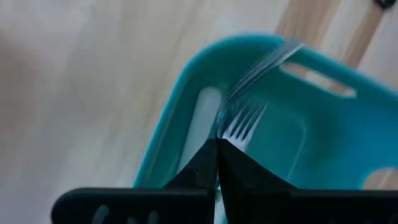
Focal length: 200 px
**Can you tell if the silver-headed fork seen at (x=244, y=122) is more than 2.9 inches away from the camera?
Options: Yes | No**
Yes

**Estimate how far the silver-headed fork seen at (x=244, y=122) lies from point (x=22, y=71) in the physical scene.
Options: 13.2 inches | 26.6 inches | 6.6 inches | 53.6 inches**
6.6 inches

**what is distance of point (x=107, y=41) to the camera
Options: 5.8 inches | 11.8 inches | 2.8 inches | 23.9 inches**
5.8 inches

**Along the viewing direction, how far away is point (x=129, y=47)?
Options: 5.9 inches | 12.5 inches**
5.9 inches

**what depth is point (x=22, y=71) at
Options: 11.2 inches | 2.7 inches | 5.5 inches | 1.4 inches**
5.5 inches

